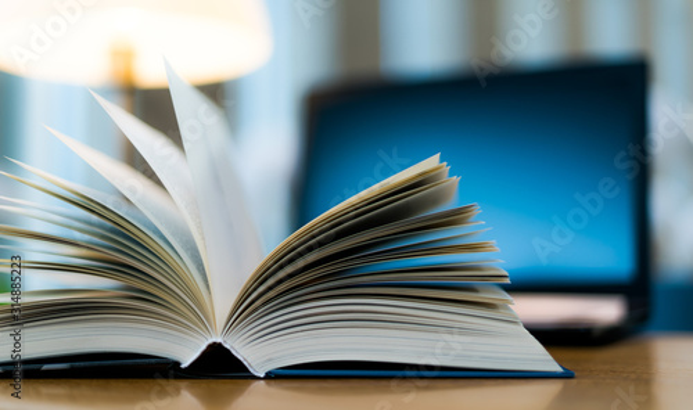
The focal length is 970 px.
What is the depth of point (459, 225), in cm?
53.4
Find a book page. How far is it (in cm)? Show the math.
Pixel: (216, 194)
Opposite edges: (167, 64), (222, 327)
Span in the image = sqrt((222 - 167)^2 + (327 - 64)^2) = 269 px
Physical span ≈ 16.1 cm
Depth = focal length * physical span / span in the image = 970 * 16.1 / 269 = 58.1 cm
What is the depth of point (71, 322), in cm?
56.0
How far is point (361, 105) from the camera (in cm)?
94.2
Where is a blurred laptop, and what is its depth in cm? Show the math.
Pixel: (516, 179)
Opposite edges: (313, 93), (646, 237)
Span in the image = sqrt((646 - 313)^2 + (237 - 93)^2) = 363 px
Physical span ≈ 31.2 cm
Depth = focal length * physical span / span in the image = 970 * 31.2 / 363 = 83.4 cm
